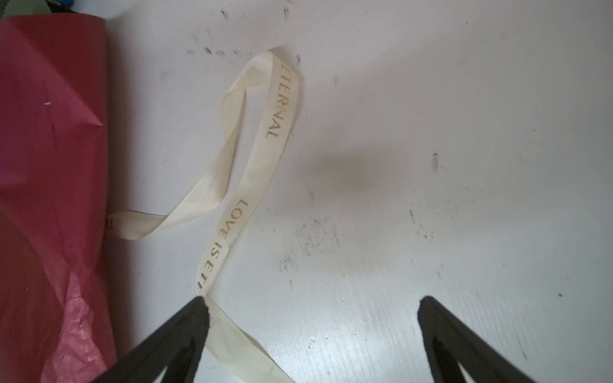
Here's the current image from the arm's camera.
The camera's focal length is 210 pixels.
Should someone who says the cream ribbon at (235,349) appears right of the gripper in the wrist camera view be corrected?
a. yes
b. no
a
Seen from the camera, to align the gripper with the cream ribbon at (235,349), should I move the gripper right or left?
a. right
b. left
b
